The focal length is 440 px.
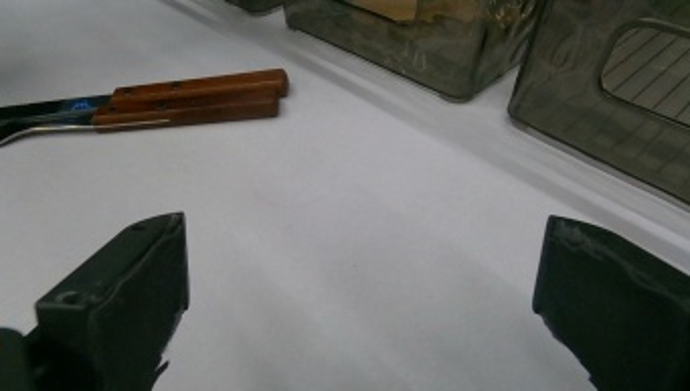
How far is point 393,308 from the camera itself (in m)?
0.151

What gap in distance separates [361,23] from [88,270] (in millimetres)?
223

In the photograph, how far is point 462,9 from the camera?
0.207 m

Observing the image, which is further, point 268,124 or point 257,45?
point 257,45

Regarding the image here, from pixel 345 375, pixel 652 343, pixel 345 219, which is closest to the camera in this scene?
pixel 652 343

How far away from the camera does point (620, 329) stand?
7.1 cm

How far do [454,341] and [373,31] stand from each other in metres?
0.177

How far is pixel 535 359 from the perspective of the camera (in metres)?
0.139

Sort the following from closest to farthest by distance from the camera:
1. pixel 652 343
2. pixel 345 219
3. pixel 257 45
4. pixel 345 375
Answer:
pixel 652 343, pixel 345 375, pixel 345 219, pixel 257 45

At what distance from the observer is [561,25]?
0.599ft

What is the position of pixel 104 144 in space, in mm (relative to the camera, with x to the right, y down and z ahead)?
(-124, -26, 220)

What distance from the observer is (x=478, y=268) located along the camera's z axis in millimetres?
163

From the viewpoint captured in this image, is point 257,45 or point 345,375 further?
point 257,45

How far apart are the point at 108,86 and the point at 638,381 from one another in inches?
11.24

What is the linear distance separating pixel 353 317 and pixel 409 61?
152 millimetres

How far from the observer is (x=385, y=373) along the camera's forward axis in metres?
0.136

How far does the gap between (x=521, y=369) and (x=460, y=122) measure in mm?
126

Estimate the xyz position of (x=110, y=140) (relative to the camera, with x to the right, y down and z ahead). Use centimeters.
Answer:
(-12.3, -2.9, 22.2)

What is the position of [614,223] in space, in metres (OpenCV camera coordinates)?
(0.105, 0.011, 0.179)

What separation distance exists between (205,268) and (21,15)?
32.6cm

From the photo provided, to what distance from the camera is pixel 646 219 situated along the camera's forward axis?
17.9 centimetres

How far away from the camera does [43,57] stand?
290mm
